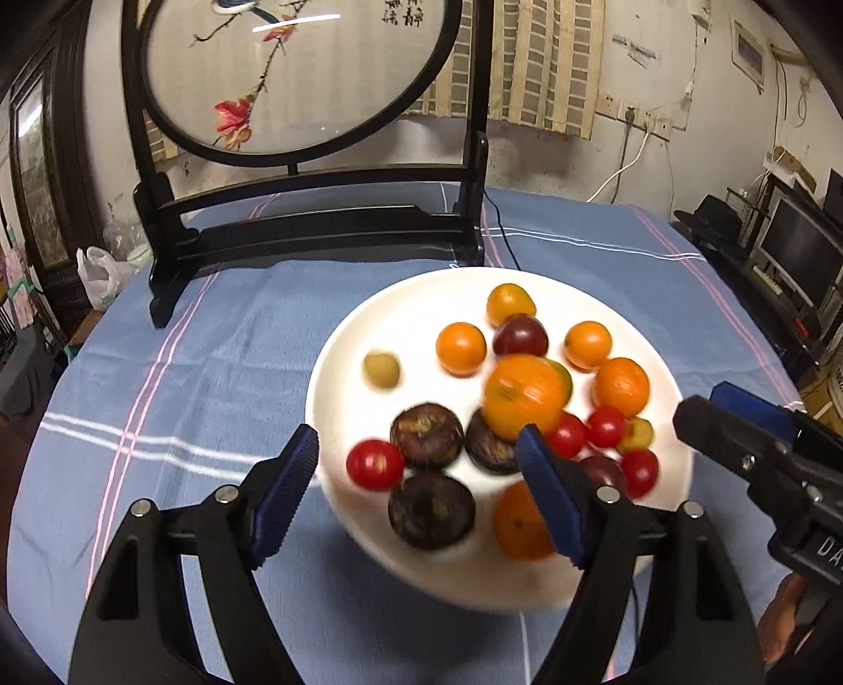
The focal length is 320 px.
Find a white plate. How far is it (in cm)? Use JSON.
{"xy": [402, 320], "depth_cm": 24.6}
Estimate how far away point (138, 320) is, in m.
0.264
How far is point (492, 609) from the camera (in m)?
0.099
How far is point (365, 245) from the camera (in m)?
0.314
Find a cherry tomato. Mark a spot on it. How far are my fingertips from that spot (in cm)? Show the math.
Where the fingertips would meet: pixel (416, 430), depth: about 13.1 cm
Cherry tomato: pixel (375, 462), depth: about 14.6 cm
Ahead = object depth - fingertip depth = 14.6 - 13.1 = 1.5 cm
Right of the fingertips: about -1.9 cm
Down from the fingertips: about 2.0 cm
Total distance = sqrt(ahead^2 + right^2 + down^2) = sqrt(1.5^2 + (-1.9)^2 + 2.0^2) = 3.1 cm
